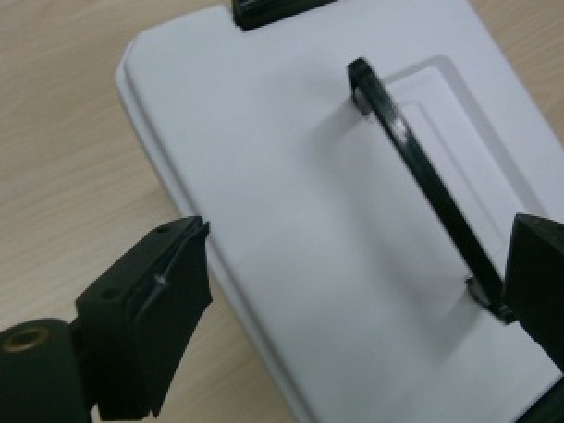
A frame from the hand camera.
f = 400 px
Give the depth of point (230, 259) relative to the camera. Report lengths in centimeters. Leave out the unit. 15.3
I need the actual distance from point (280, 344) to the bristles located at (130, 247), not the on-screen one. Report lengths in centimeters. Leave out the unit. not in view
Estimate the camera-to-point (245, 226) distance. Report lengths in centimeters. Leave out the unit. 15.6
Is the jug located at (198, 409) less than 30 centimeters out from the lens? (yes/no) not in frame
